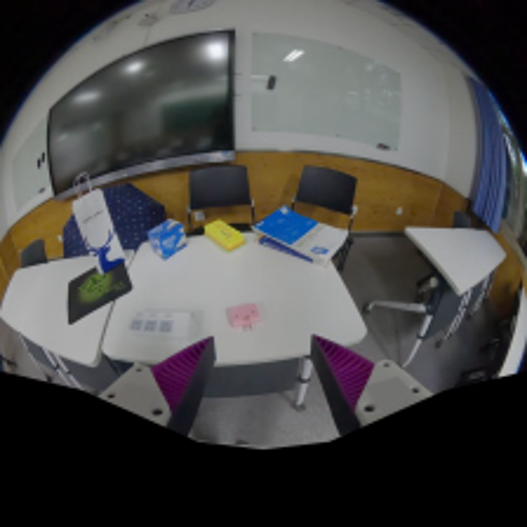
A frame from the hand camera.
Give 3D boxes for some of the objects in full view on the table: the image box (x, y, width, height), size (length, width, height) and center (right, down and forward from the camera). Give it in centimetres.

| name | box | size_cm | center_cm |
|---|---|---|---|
| pink case | [228, 303, 33, 24] | [7.6, 5.9, 2.5] | [-5.0, 13.5, 52.0] |

